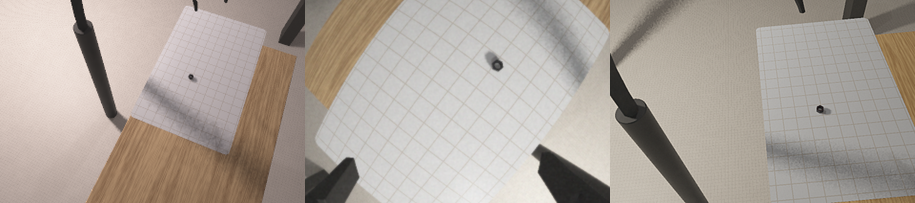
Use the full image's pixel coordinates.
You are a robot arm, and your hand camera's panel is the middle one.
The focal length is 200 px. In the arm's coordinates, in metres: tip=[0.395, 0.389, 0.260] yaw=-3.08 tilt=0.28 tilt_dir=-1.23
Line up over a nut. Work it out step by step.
Nut: at (499, 62)
Going straight down, the gripper lands at: (460, 119)
Error right in the picture ≈ 0.075 m
Error up in the picture ≈ 0.103 m
Picture right, in the arm's axes = (cos(yaw), sin(yaw)) = (cos(-3.08), sin(-3.08)) = (-0.998, -0.062)
Picture up, in the arm's axes = (-sin(yaw), cos(yaw)) = (0.062, -0.998)
Move = error right · picture right + error up · picture up = 0.075 · (-0.998, -0.062) + 0.103 · (0.062, -0.998) = (-0.068, -0.107) m
New position = tip + move = (0.395, 0.389) + (-0.068, -0.107) = (0.327, 0.282) m
Distance to move = √((-0.068)² + (-0.107)²) = 0.127 m
Lined up already (within 0.02 m)? 0.127 ≥ 0.02, so no
